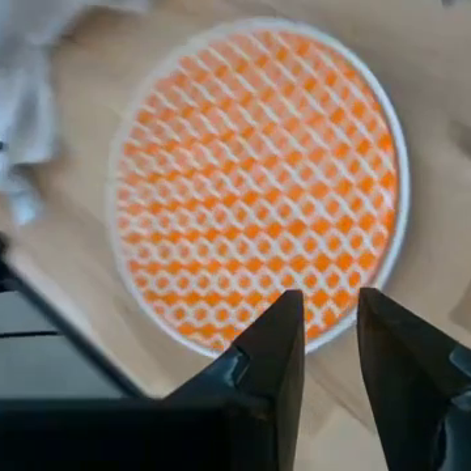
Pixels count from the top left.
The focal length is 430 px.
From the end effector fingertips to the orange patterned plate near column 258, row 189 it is 18.4 cm.
